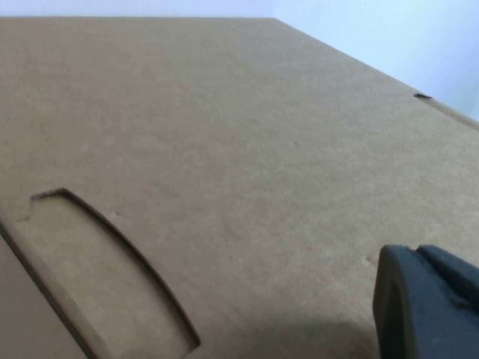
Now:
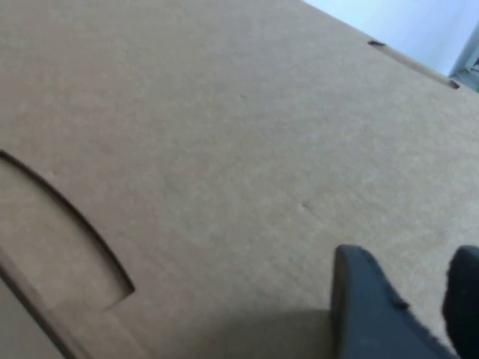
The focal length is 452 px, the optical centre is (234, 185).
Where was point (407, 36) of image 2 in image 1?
[457, 66]
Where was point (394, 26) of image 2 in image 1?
[445, 54]
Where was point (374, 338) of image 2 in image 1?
on the gripper
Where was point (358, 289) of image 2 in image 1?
on the gripper
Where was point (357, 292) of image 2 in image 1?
on the gripper
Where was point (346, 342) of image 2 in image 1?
on the gripper
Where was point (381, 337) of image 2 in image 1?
on the gripper
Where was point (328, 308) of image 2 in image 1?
on the gripper
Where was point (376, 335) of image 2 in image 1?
on the gripper
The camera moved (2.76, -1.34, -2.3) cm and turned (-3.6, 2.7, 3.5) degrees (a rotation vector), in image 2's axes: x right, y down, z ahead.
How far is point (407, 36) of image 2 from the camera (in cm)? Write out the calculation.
Match in image 1: (457, 66)
Lens distortion: small
Corrected for the turn = (457, 66) rotated by (3.6, -2.7, -3.5) degrees = (427, 25)
Shift in x = 427 − 407 = 20 px
Pixels from centre = 427 − 234 = 193 px
Depth = (focal length × move right − pixels from centre × move ahead) ÷ shift = (452 × 2.76 − 193 × (-2.3)) ÷ 20 = (1247.52 − (-443.9)) ÷ 20 = 1691.42 ÷ 20 = 84.6 cm
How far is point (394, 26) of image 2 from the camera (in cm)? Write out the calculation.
Match in image 1: (445, 54)
Lens distortion: small
Corrected for the turn = (445, 54) rotated by (3.6, -2.7, -3.5) degrees = (415, 14)
Shift in x = 415 − 394 = 21 px
Pixels from centre = 415 − 234 = 181 px
Depth = (focal length × move right − pixels from centre × move ahead) ÷ shift = (452 × 2.76 − 181 × (-2.3)) ÷ 21 = (1247.52 − (-416.3)) ÷ 21 = 1663.82 ÷ 21 = 79.2 cm
